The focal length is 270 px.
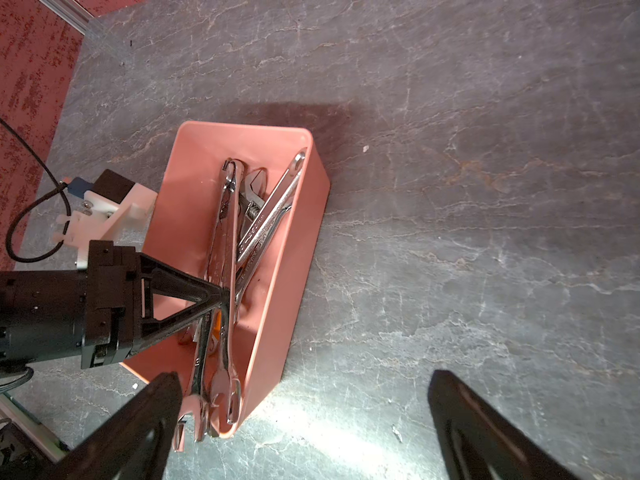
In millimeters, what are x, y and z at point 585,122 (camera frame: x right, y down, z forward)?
(214, -89, 233)

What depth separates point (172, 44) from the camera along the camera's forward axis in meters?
0.439

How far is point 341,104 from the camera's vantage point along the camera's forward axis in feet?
1.019

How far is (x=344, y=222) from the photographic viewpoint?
285mm

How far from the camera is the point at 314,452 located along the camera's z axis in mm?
257

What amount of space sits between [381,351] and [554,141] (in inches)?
8.72

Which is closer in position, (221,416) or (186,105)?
(221,416)

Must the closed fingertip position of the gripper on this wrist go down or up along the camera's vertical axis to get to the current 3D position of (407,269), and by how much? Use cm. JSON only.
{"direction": "up", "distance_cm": 2.4}

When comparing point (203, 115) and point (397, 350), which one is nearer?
point (397, 350)

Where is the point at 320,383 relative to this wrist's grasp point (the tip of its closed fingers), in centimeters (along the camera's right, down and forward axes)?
(0.6, 8.1, 17.0)

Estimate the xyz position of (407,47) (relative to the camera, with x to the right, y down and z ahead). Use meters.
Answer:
(0.093, -0.194, 0.295)

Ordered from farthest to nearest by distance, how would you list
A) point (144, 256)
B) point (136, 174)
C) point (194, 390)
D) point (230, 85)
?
point (136, 174) > point (230, 85) > point (194, 390) > point (144, 256)

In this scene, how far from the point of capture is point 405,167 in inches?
10.78

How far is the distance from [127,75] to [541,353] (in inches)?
27.18

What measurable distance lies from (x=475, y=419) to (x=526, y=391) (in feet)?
0.620

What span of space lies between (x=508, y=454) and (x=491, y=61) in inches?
12.12

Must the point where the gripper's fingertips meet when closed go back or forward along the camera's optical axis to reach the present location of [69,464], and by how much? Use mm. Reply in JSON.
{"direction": "back", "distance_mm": 41}

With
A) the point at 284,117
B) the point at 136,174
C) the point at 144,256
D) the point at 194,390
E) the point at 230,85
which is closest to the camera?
the point at 144,256

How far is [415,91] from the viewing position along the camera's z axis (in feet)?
0.931

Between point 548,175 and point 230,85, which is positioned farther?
point 230,85

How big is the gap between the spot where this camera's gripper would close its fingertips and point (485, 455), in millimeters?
54

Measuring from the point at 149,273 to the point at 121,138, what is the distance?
0.370m

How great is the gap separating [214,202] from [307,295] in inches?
6.17

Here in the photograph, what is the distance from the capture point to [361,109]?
0.986 ft

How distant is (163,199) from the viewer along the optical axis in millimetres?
267

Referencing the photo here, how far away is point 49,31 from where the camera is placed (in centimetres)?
53.5

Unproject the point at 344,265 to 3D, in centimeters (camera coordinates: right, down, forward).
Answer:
(2.4, 2.4, 27.7)
